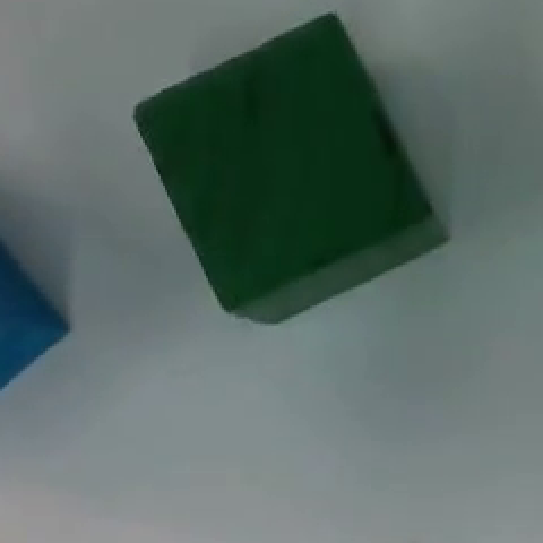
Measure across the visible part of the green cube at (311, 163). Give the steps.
Physical size ~ 4.8 cm
Edge pixels: (184, 226), (389, 125)
Size in the image = sqrt((389 - 184)**2 + (226 - 125)**2) = 229 px
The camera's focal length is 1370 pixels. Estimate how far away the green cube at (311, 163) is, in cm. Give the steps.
Distance = focal length * physical size / size in the image = 1370 * 4.8 / 229 = 28.7 cm
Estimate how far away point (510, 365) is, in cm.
33.4
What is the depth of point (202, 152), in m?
0.292
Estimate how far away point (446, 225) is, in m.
0.338
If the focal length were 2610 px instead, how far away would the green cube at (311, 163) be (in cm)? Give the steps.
Distance = focal length * physical size / size in the image = 2610 * 4.8 / 229 = 54.7 cm
